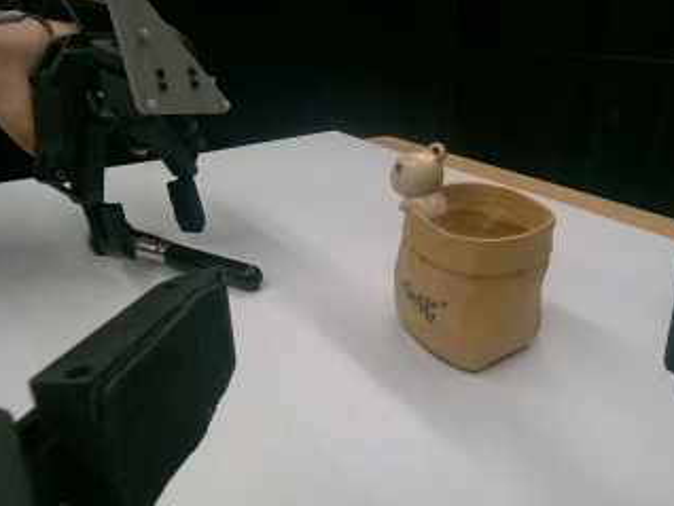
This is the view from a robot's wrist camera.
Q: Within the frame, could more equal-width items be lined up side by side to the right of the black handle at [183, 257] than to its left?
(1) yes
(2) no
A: 1
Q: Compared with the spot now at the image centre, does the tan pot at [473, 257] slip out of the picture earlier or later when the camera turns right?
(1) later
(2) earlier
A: 1
